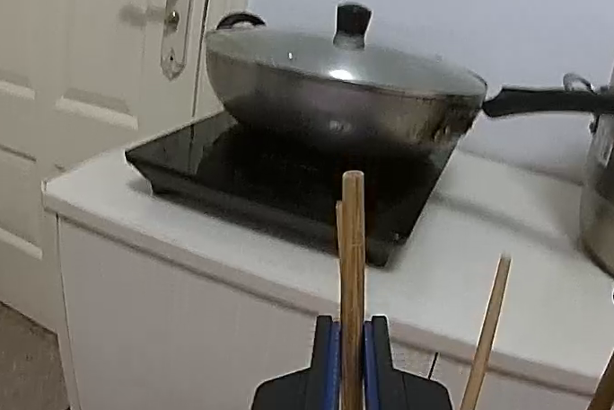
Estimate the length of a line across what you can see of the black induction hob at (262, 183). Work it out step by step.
Actual size ≈ 27.6 cm
Edges: (132, 164), (423, 207)
Size in pixels = √((423 - 132)² + (207 - 164)²) = 294 px
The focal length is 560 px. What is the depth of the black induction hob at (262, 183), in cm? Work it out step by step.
Distance from the camera = focal length × actual size / size in pixels = 560 × 27.6 / 294 = 52.6 cm
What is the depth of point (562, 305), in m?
0.47
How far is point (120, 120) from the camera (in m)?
1.04
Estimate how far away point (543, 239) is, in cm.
60.1
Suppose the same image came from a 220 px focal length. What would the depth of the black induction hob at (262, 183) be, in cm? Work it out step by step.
Distance from the camera = focal length × actual size / size in pixels = 220 × 27.6 / 294 = 20.7 cm
